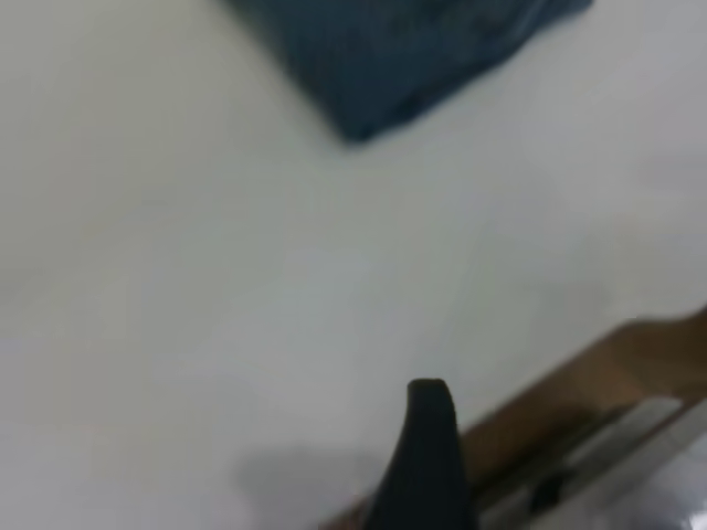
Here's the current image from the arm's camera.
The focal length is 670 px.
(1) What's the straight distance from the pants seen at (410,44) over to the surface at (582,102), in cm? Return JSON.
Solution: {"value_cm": 15}
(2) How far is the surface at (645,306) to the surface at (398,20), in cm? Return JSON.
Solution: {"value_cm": 29}
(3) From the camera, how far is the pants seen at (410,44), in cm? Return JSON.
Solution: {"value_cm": 53}
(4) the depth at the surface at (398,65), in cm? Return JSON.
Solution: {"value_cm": 53}
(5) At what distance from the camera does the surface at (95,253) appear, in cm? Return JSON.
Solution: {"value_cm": 49}
